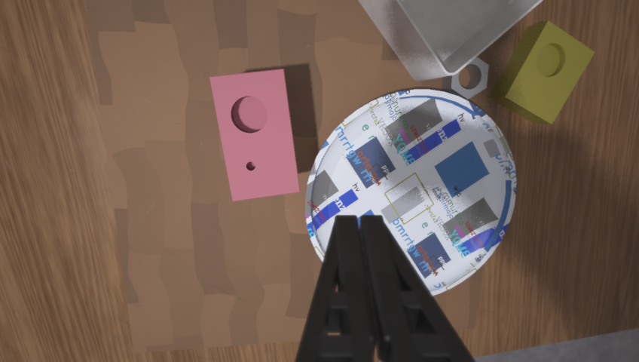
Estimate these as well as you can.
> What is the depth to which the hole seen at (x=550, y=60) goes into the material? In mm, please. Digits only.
6
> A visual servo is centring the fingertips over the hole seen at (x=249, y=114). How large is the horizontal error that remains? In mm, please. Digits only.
49
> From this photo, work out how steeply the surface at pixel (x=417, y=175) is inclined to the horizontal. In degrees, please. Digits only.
0
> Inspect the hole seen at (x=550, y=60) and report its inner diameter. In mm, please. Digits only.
27
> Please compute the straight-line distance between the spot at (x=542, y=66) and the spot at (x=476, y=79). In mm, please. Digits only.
56
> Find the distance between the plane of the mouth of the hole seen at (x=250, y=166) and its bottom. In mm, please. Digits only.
9
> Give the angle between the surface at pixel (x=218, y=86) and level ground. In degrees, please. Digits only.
0
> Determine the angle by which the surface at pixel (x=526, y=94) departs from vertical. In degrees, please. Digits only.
90
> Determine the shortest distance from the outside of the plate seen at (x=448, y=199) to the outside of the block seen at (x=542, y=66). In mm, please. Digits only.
19
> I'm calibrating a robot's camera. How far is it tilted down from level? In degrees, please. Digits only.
75
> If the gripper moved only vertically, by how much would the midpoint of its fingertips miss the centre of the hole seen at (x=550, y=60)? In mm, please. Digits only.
218
